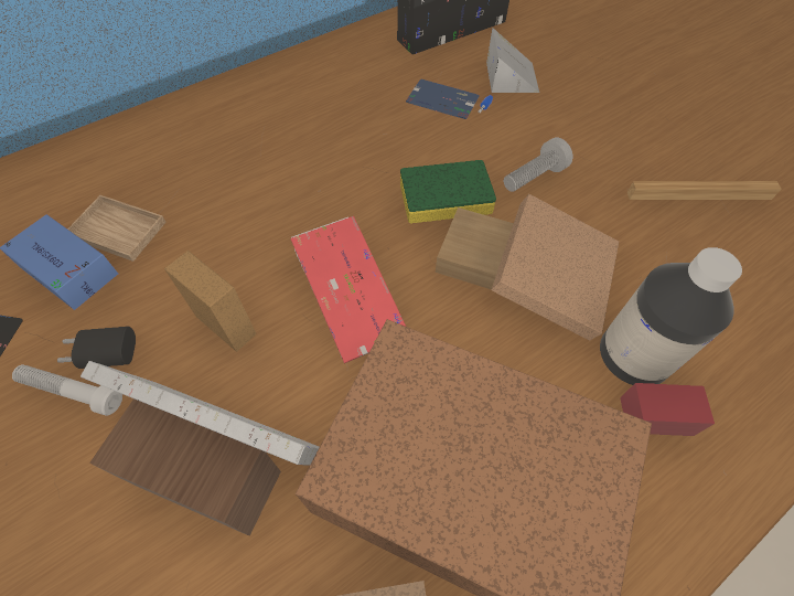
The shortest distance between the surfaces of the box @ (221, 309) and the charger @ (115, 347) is 2.2 in.
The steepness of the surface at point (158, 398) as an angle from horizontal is 14 degrees.
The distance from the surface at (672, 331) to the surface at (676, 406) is 3.0 in.
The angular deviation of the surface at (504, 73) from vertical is 1 degree.
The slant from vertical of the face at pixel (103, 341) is 90 degrees.
